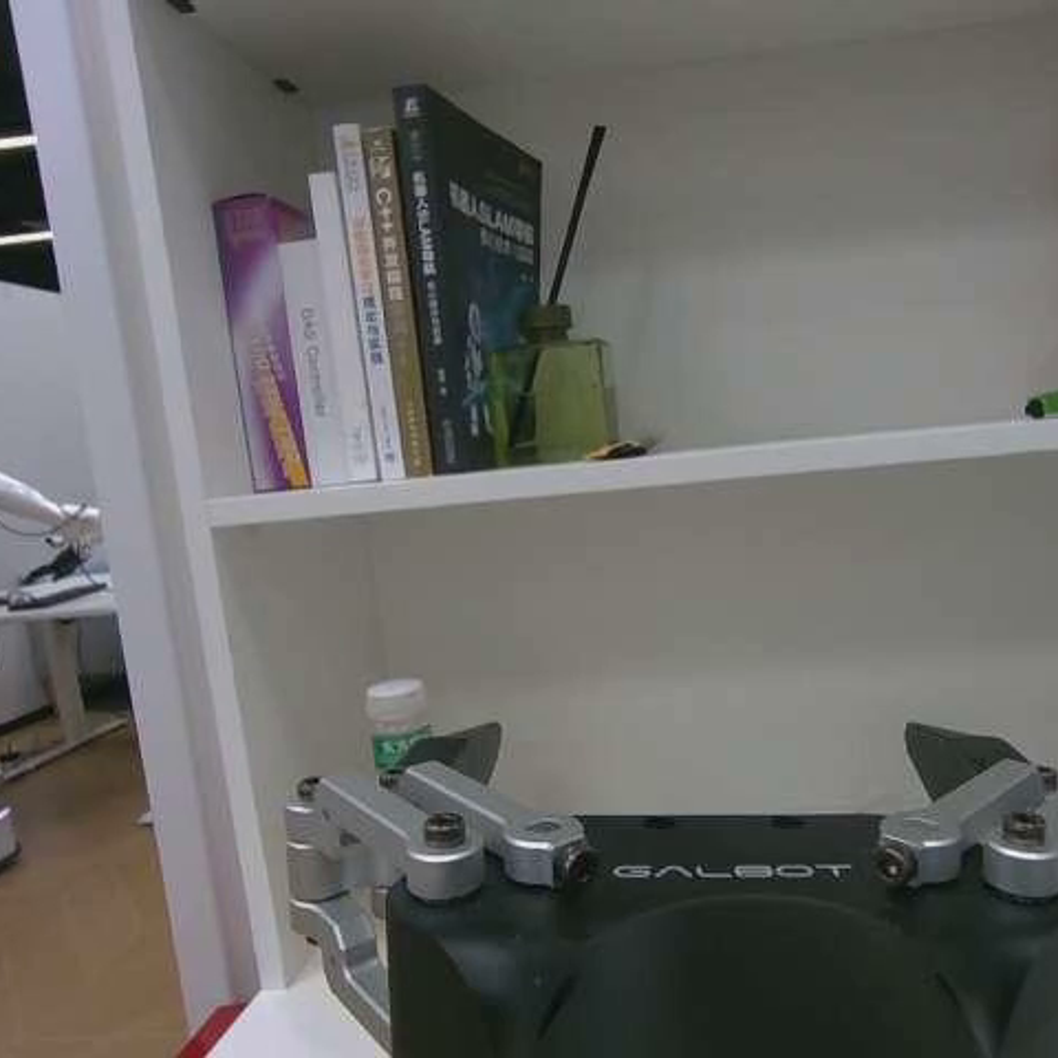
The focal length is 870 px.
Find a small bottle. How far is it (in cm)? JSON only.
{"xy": [552, 384], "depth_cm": 65.0}
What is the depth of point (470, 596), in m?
0.81
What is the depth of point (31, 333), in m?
4.32
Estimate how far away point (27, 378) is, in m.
4.26
